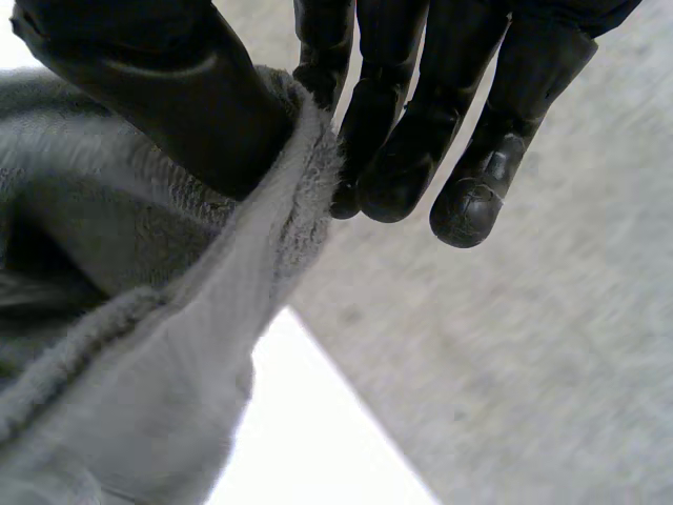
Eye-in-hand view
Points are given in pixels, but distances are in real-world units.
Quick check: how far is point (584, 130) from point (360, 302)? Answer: 15 inches
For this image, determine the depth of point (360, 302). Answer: 24 inches
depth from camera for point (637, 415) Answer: 20 inches
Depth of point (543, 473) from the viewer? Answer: 21 inches
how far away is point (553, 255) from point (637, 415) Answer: 9 inches
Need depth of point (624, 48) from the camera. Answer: 20 inches
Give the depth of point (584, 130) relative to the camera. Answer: 20 inches
